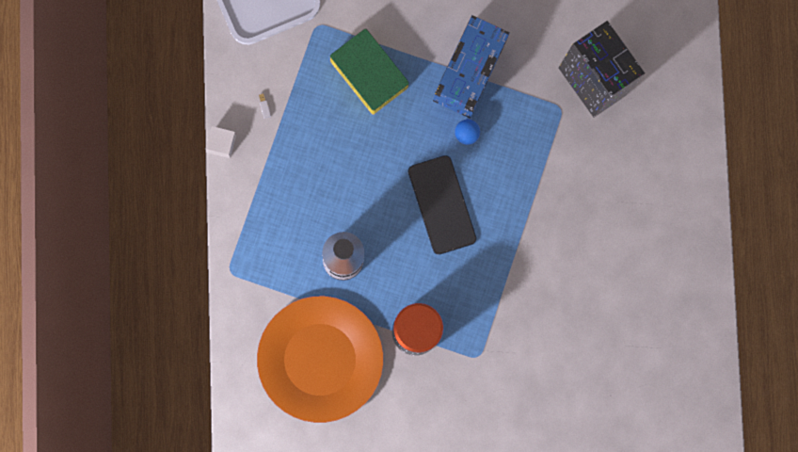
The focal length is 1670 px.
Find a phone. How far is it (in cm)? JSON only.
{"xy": [441, 204], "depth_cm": 261.9}
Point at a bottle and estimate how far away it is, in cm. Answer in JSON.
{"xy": [343, 255], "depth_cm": 244.0}
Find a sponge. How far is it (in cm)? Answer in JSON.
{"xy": [369, 71], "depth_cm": 261.2}
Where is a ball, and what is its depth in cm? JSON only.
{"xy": [467, 132], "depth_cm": 260.3}
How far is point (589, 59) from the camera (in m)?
2.492
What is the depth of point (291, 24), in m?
2.644
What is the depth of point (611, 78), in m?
2.489
